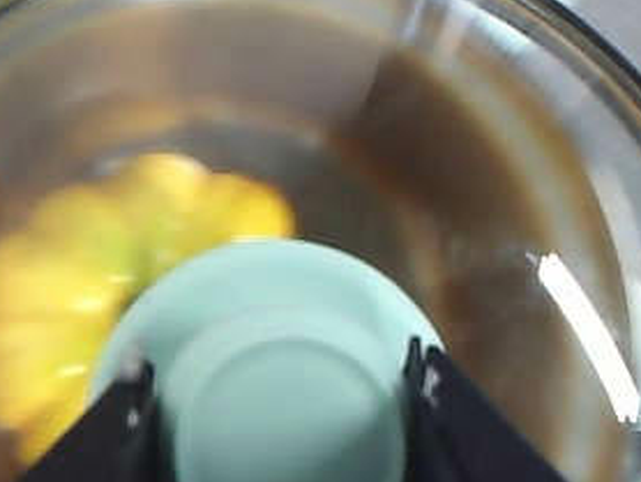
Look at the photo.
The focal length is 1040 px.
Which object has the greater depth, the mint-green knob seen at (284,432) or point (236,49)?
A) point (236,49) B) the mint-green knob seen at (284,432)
A)
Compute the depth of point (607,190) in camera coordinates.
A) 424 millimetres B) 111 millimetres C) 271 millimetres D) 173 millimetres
D)
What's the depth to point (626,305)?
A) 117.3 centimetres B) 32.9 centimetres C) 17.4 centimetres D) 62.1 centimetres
C)
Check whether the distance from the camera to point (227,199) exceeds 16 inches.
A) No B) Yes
A)
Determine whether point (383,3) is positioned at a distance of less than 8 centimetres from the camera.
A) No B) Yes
A)
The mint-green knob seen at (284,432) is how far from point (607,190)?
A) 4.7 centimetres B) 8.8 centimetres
B)
